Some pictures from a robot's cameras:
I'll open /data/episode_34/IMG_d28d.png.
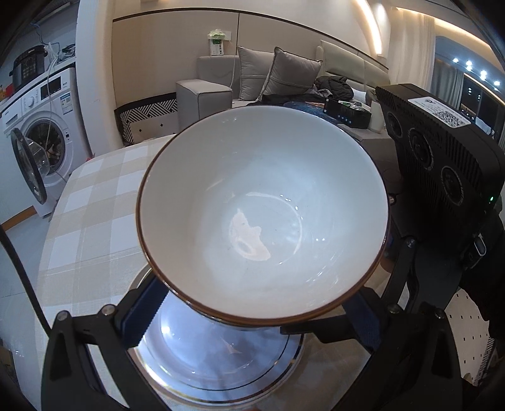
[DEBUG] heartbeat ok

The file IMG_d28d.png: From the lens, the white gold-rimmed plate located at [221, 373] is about 14 centimetres away.
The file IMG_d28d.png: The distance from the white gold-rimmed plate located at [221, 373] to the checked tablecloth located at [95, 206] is 37 centimetres.
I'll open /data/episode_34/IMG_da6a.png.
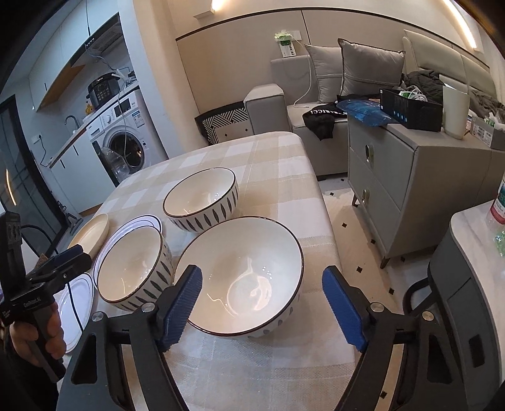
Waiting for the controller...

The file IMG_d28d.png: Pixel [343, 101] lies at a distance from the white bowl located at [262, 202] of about 80 centimetres.
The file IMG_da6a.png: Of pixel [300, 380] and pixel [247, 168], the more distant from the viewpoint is pixel [247, 168].
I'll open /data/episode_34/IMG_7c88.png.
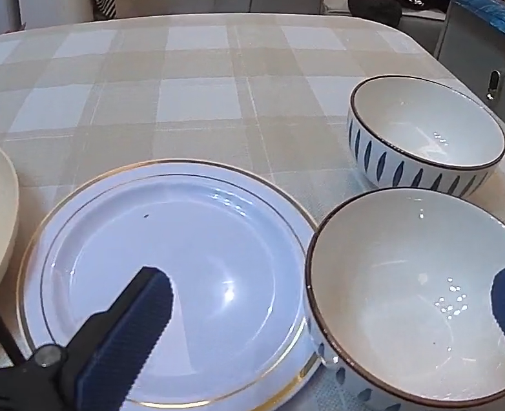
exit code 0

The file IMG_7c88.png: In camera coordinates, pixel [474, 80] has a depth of 67 centimetres.
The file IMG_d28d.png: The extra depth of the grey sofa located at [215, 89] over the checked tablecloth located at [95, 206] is 53 centimetres.
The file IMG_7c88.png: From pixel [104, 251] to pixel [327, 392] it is 15 centimetres.
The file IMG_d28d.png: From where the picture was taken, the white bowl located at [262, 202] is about 13 centimetres away.
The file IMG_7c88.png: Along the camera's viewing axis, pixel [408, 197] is 19 centimetres out.
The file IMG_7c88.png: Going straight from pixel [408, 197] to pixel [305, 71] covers 26 centimetres.
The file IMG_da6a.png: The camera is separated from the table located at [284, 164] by 38 centimetres.
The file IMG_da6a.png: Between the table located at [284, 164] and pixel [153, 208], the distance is 30 centimetres.
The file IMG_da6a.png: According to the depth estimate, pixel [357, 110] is 48 centimetres from the camera.
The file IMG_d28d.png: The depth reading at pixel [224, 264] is 11 centimetres.
